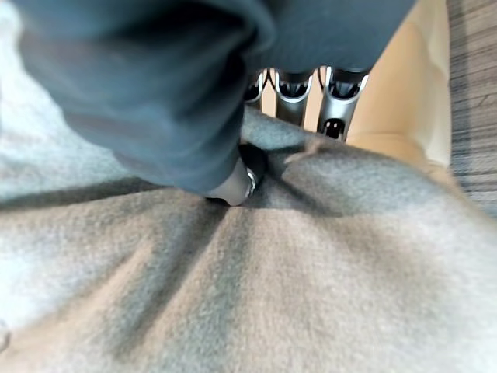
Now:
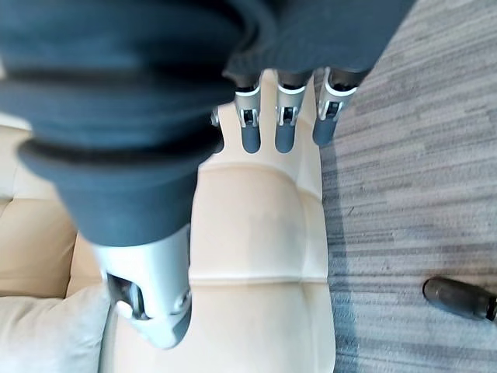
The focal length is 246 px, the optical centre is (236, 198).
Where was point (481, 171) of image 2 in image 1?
out of view
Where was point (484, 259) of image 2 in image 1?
out of view
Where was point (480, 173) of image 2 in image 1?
out of view
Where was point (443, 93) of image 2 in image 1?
out of view
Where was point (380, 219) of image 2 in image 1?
out of view
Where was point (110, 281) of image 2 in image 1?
on the gripper
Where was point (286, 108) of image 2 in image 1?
moved
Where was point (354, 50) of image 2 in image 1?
on the gripper
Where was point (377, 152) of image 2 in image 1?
out of view
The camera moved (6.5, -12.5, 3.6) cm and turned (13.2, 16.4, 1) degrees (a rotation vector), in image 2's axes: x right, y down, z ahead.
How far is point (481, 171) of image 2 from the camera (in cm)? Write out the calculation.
Match in image 1: out of view, so can't triangulate
Depth by eye ≈ 55.4 cm
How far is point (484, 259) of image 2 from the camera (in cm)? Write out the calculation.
Match in image 1: out of view, so can't triangulate
Depth by eye ≈ 52.1 cm
